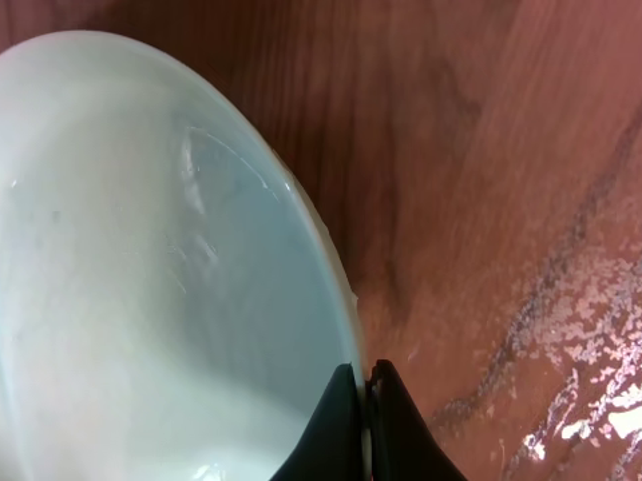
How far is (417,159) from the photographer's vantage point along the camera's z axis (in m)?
0.14

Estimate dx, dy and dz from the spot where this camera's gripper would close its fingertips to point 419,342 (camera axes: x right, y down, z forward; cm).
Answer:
(2.8, 0.2, 5.8)

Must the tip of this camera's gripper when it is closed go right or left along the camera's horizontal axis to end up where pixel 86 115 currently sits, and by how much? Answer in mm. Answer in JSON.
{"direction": "left", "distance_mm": 89}

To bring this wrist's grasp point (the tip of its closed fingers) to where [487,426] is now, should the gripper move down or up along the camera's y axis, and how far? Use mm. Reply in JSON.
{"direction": "down", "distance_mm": 31}

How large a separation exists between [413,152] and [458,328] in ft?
0.20

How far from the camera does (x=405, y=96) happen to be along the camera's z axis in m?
0.14

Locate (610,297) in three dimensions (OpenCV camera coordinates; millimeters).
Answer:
(91, 18, 129)

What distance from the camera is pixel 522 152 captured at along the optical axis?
134 millimetres

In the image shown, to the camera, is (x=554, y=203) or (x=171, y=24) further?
(x=171, y=24)

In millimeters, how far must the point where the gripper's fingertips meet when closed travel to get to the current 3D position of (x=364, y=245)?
70

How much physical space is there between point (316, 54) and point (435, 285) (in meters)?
0.09

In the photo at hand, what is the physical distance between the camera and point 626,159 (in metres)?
0.12

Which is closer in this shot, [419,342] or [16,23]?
[419,342]

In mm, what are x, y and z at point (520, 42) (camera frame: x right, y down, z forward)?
(63, -62, 131)

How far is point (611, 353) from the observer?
0.432ft

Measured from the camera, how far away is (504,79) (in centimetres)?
13.3

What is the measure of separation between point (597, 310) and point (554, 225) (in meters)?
0.03

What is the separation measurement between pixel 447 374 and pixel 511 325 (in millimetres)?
29

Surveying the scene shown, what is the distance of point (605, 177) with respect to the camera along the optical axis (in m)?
0.13

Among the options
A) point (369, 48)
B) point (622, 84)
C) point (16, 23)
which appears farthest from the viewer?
point (16, 23)

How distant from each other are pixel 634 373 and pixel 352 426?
0.11m

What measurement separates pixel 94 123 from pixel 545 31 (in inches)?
6.00

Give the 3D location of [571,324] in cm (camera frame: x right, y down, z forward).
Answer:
(8.1, 2.7, 13.4)

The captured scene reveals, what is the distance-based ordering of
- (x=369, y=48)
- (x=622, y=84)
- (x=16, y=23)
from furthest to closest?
(x=16, y=23)
(x=369, y=48)
(x=622, y=84)

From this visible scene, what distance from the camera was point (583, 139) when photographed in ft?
0.42

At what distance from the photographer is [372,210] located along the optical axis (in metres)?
0.15
